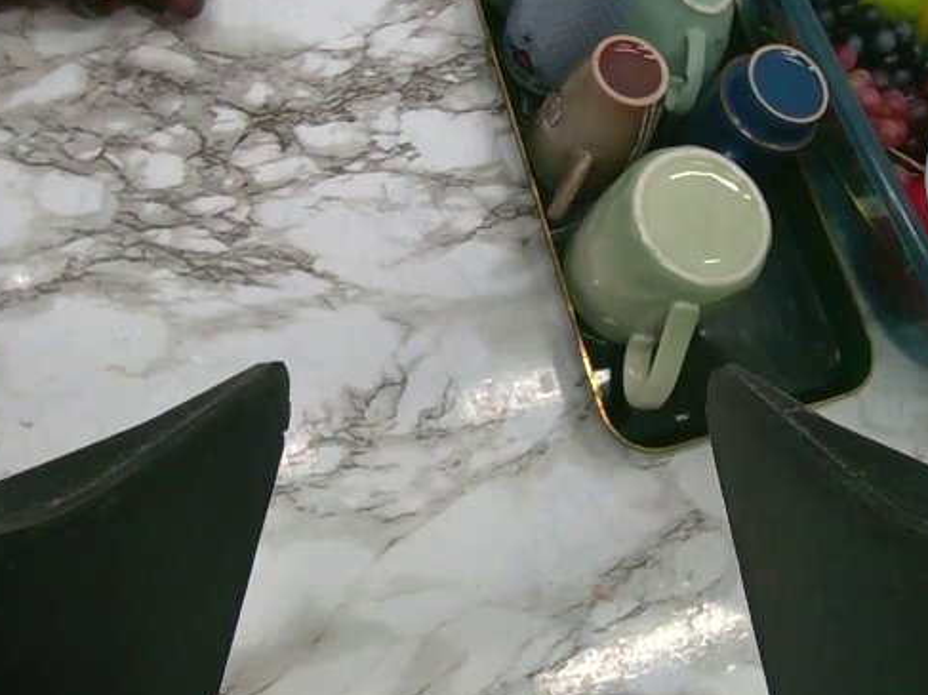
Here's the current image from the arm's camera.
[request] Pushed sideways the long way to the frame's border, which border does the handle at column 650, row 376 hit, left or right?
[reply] left
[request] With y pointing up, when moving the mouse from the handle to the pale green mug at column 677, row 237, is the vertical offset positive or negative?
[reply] positive
